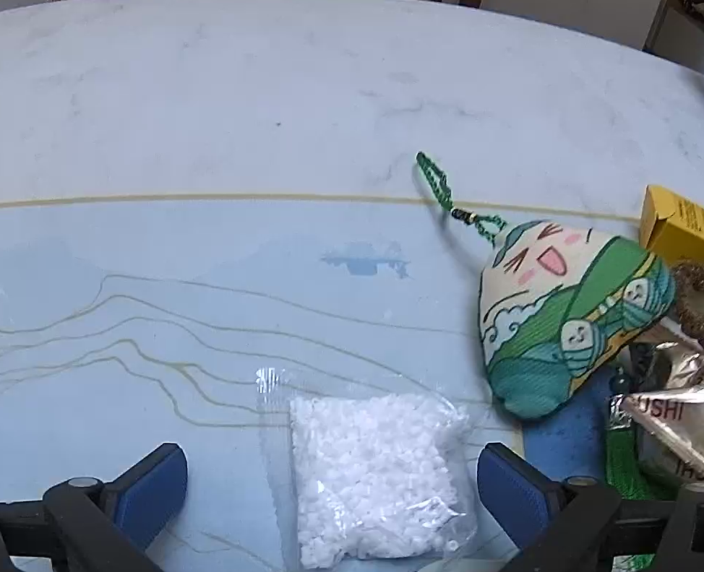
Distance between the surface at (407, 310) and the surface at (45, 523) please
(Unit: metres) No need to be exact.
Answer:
I'd say 0.16 m.
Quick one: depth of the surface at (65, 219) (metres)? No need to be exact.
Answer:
The depth is 0.23 m.
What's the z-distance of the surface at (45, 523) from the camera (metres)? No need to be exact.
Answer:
The surface at (45, 523) sits about 0.08 m away.
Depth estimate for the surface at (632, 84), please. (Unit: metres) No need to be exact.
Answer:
Somewhere near 0.42 m.
